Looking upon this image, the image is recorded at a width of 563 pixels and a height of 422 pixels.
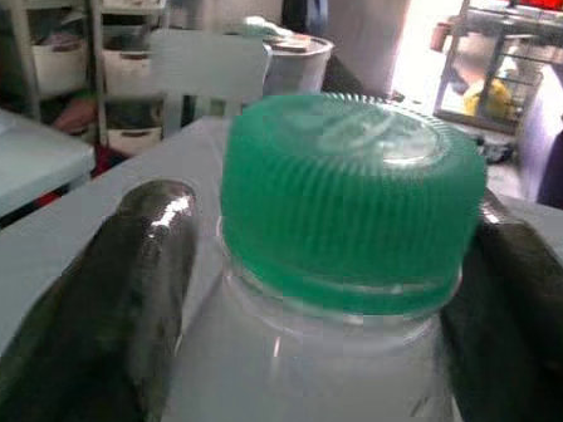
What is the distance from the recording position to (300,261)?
0.065m

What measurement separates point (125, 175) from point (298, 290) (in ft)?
1.473

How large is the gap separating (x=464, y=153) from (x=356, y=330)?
0.029m

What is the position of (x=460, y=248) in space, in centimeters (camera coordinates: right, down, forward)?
(2.4, 0.5, 6.9)

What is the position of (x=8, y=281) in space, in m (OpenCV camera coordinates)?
(-0.186, 0.048, 0.342)

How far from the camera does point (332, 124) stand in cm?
7.4

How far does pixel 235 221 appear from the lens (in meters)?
0.071

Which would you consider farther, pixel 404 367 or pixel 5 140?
pixel 5 140

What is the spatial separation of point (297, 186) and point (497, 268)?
0.101 ft

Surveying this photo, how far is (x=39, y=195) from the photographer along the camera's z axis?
3.220 feet

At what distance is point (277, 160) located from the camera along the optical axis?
6.4 centimetres

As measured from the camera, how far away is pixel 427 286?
0.223 feet

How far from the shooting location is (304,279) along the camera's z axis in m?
0.066

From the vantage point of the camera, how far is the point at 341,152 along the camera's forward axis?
0.064m

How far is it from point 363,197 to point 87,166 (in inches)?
43.78

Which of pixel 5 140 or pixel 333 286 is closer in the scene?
pixel 333 286

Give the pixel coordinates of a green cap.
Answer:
(353,195)
